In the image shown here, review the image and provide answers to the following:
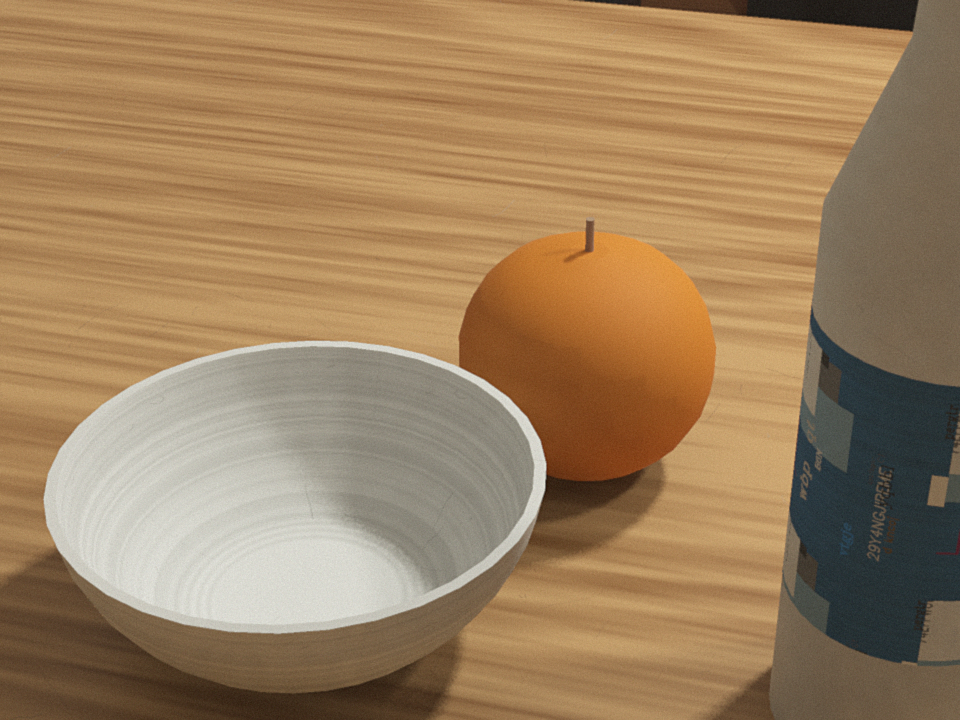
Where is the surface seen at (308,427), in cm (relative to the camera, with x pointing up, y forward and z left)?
(-2.0, 50.2, 5.0)

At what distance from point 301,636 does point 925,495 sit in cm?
14.2

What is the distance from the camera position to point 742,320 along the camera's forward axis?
60.0cm

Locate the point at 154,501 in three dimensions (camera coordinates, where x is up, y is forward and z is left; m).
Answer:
(-0.040, 0.479, 0.091)

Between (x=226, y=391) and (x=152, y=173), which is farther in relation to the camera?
(x=152, y=173)

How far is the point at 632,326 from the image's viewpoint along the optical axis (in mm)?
478

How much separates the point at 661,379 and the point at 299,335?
0.525 ft

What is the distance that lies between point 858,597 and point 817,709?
1.53 inches

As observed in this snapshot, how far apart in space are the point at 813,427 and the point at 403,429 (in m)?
0.150

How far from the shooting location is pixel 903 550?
1.228 ft

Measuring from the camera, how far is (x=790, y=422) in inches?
21.48

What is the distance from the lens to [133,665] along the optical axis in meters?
0.450

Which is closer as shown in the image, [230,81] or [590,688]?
[590,688]

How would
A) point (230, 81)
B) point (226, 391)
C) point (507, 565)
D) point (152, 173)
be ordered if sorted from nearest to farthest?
point (507, 565) → point (226, 391) → point (152, 173) → point (230, 81)

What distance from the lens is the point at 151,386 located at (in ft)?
1.576

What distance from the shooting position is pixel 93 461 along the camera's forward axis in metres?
0.463

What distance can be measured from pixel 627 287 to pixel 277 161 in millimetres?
269

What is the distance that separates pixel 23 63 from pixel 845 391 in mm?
549

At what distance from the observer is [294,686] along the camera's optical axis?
16.21 inches

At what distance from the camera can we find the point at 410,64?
803 millimetres

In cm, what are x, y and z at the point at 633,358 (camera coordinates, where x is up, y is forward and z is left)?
(0.0, 47.7, -4.3)

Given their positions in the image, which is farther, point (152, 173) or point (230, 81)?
point (230, 81)

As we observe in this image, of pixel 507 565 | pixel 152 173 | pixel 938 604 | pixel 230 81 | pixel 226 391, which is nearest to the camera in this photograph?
pixel 938 604
